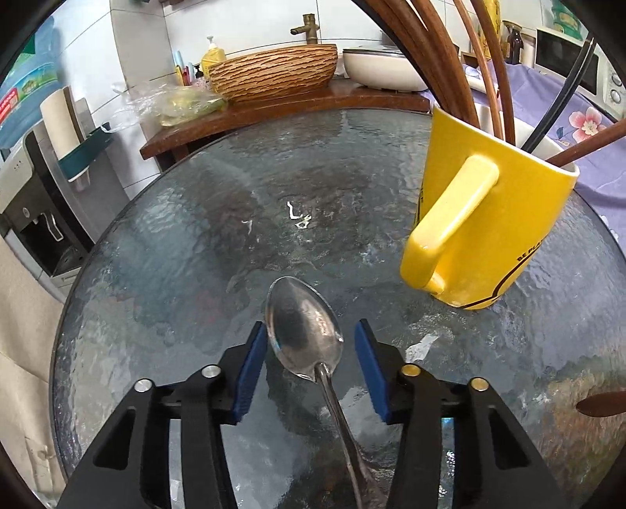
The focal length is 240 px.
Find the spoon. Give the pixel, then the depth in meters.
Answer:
(303, 337), 0.116 meters

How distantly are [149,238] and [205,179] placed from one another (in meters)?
0.11

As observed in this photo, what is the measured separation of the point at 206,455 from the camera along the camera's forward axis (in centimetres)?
4.1

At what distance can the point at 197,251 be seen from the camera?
18.8cm

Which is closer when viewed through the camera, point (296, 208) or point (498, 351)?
point (498, 351)

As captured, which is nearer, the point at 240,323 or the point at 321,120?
the point at 240,323

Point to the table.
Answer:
(157, 274)

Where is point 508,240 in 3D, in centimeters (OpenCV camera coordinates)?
(8.7, -1.0, 8.1)

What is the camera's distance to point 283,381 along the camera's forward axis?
0.12m

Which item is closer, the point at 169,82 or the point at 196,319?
the point at 196,319

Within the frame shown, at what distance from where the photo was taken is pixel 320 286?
0.509 ft

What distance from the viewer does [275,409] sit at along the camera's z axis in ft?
0.36

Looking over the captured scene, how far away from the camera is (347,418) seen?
0.10 metres

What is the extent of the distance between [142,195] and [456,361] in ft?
1.31

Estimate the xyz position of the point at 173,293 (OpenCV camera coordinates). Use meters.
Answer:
(-0.108, 0.023, 0.162)

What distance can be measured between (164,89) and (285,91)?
14.06 inches

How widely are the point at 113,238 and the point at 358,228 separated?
11.29 inches

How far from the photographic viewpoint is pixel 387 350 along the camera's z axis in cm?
9.1

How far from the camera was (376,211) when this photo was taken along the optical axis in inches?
7.73
